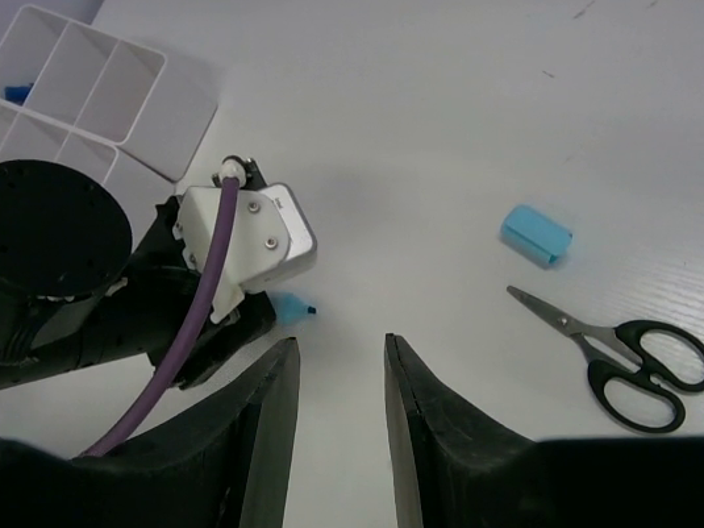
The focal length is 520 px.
[request] If someone blew on the scissors from the side facing away from the middle of the photo, which way would it drift in the image, right or left?
[reply] left
[request] With y measured upward from the image's bottom edge, is the y of the scissors greater than the y of the blue cap near <542, 240>?
[reply] no
[request] If your eyes travel down the frame, which of the blue cap near <542, 240> or the scissors is the final one they meet?
[reply] the scissors
[request] To get the scissors centred in the shot as soon as possible, should the camera turn right or left?
[reply] right
[request] Splitting the image down the middle and listing items per half, on which half's list, left or right, does the white compartment box near <107, 86> not appear?
[reply] right
